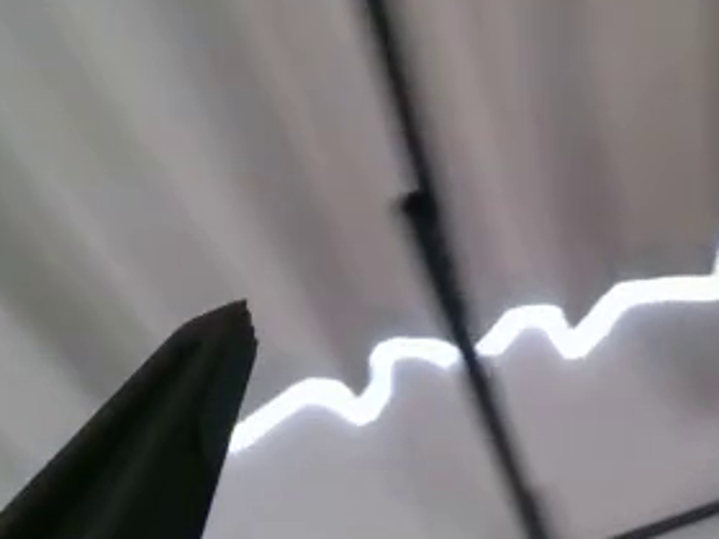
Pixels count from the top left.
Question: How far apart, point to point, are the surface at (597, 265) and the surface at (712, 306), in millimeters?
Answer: About 201 mm, straight-line.

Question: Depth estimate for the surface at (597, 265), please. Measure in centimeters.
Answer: That's 135.9 cm.

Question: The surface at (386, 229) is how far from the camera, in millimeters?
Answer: Roughly 1239 mm.

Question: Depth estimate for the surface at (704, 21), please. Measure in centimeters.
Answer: 106.7 cm or so.

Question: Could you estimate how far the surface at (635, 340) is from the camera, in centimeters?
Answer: It's 128.0 cm away.

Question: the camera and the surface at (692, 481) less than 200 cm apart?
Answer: yes

